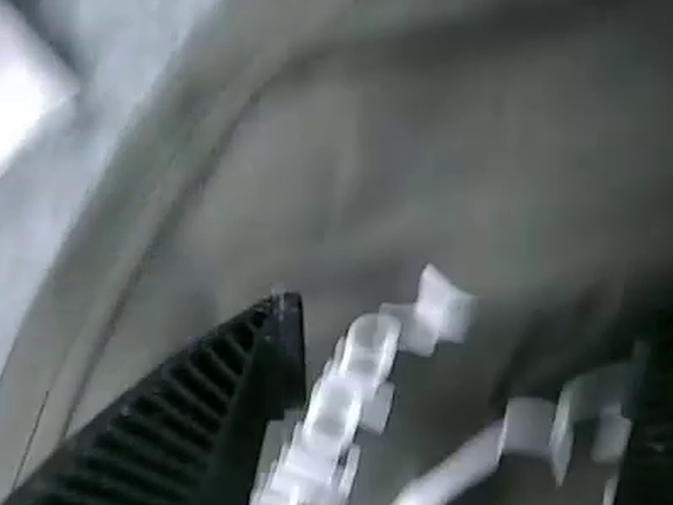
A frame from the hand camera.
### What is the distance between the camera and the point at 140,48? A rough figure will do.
15 centimetres

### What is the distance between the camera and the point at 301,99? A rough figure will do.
16 centimetres

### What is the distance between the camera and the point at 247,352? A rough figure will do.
12 centimetres

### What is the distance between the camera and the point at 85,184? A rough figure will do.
16 centimetres

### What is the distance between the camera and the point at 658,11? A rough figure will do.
14 centimetres

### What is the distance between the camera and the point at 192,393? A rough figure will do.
11 centimetres

